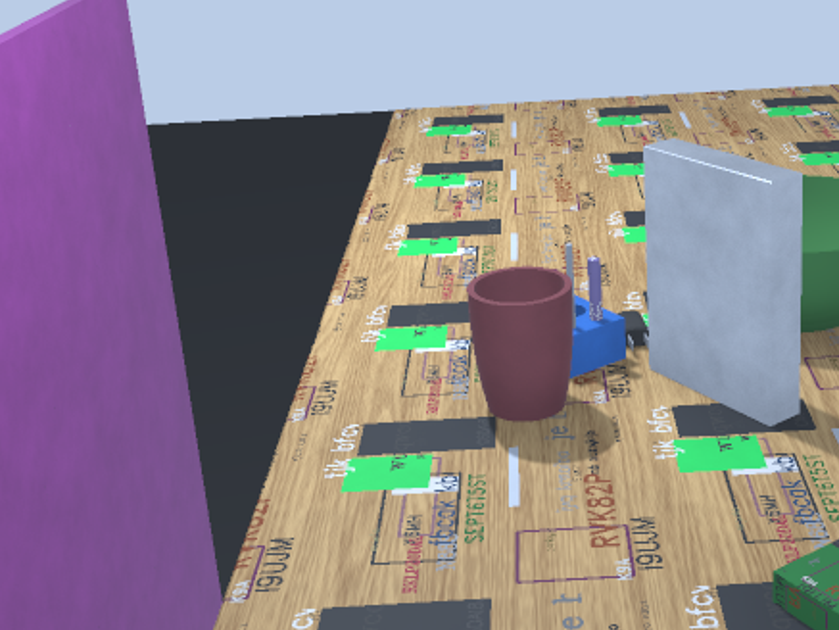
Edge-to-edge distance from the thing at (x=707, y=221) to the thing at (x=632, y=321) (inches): 0.8 inches
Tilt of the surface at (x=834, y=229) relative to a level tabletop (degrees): 65 degrees
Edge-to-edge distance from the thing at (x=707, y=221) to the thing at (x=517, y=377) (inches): 2.6 inches
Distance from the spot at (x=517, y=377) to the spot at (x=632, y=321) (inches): 6.2 inches
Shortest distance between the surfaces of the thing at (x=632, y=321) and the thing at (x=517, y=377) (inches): 2.9 inches
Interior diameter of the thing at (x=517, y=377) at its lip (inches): 2.5 inches
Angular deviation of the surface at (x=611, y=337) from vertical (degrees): 0 degrees
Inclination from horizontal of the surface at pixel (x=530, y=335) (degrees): 88 degrees
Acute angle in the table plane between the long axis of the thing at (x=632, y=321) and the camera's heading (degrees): 1 degree
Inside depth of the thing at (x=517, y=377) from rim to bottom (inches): 3.5 inches
